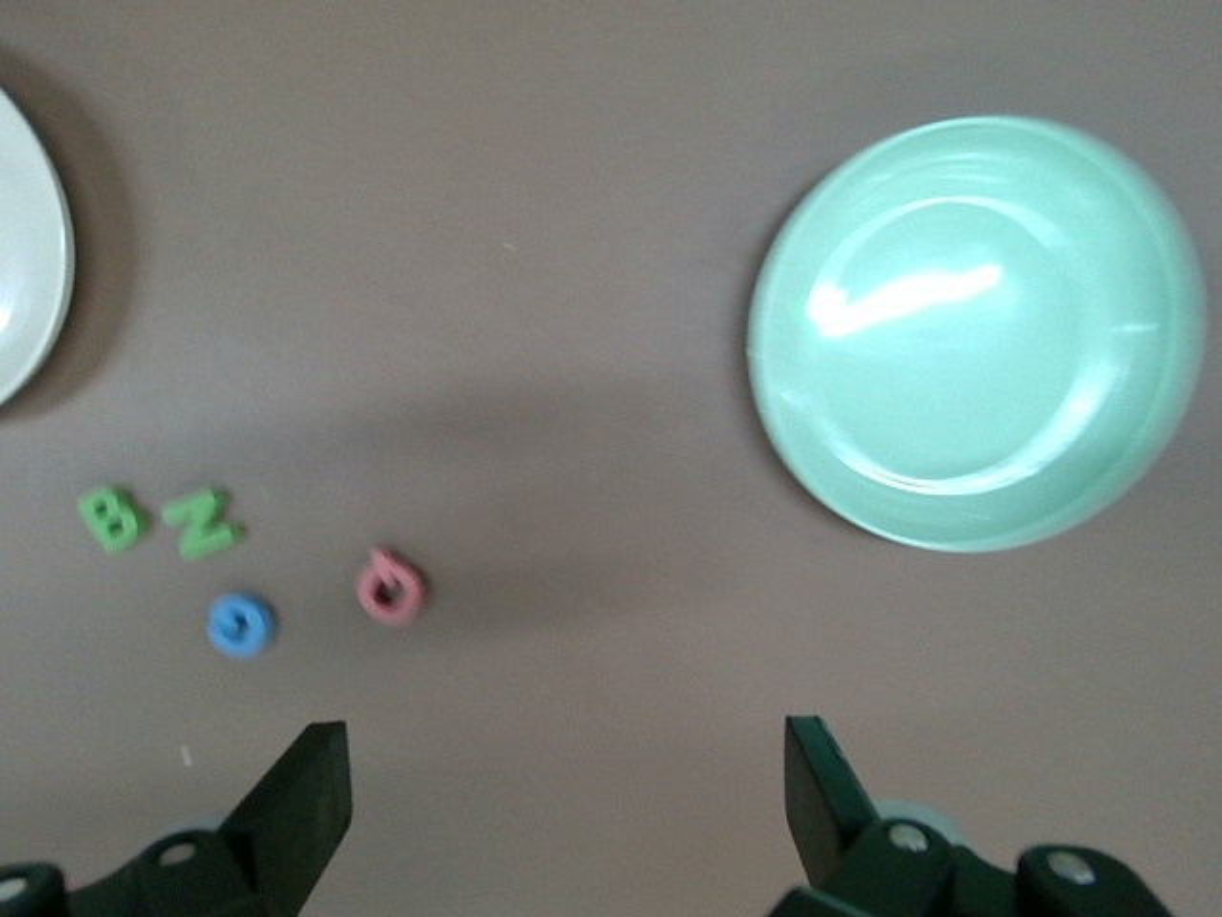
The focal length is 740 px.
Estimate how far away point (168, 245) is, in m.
0.375
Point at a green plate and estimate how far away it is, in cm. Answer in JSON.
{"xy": [978, 329], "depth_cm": 35.7}
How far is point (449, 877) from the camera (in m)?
0.420
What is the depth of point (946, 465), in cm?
36.5
